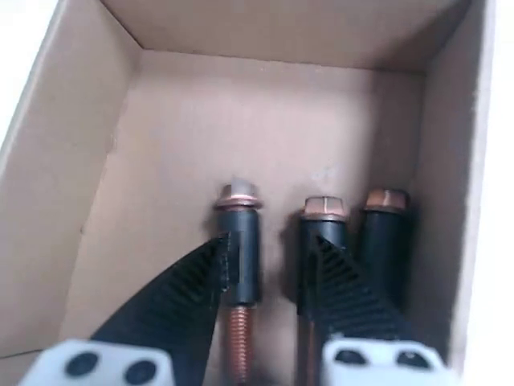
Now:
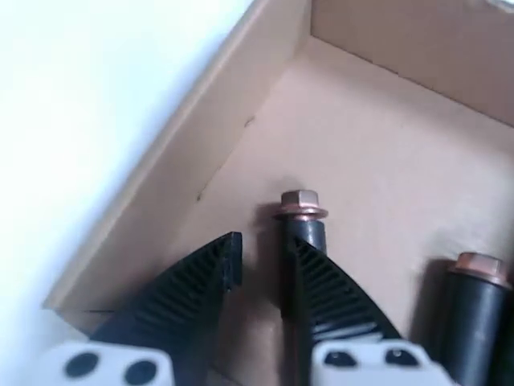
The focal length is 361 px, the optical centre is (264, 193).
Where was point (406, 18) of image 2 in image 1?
[193, 10]
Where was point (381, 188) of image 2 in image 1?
[237, 165]
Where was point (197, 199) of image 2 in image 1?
[81, 232]
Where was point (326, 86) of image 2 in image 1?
[170, 91]
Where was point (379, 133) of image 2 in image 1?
[224, 117]
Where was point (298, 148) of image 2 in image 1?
[158, 155]
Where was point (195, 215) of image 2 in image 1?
[87, 246]
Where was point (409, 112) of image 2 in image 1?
[246, 87]
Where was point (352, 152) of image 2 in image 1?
[206, 142]
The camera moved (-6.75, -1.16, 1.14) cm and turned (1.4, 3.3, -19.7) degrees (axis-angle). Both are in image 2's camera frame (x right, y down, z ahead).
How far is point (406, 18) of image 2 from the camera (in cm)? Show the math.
Same point in image 1: (193, 10)
Lens distortion: small
Corrected for the turn = (193, 10) rotated by (-1.4, -3.3, 19.7) degrees = (237, 3)
Parallax in x = 237 - 406 = -169 px
Pixels from centre = 237 - 264 = -27 px
Depth = (focal length · move right - pixels from centre · move ahead) / parallax = (361 · (-6.75) - (-27) · 1.14) / (-169) = (-2436.75 - (-30.78)) / (-169) = -2405.97 / (-169) = 14.2 cm
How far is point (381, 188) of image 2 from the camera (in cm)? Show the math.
Same point in image 1: (237, 165)
Lens distortion: small
Corrected for the turn = (237, 165) rotated by (-1.4, -3.3, 19.7) degrees = (226, 163)
Parallax in x = 226 - 381 = -155 px
Pixels from centre = 226 - 264 = -38 px
Depth = (focal length · move right - pixels from centre · move ahead) / parallax = (361 · (-6.75) - (-38) · 1.14) / (-155) = (-2436.75 - (-43.32)) / (-155) = -2393.43 / (-155) = 15.4 cm
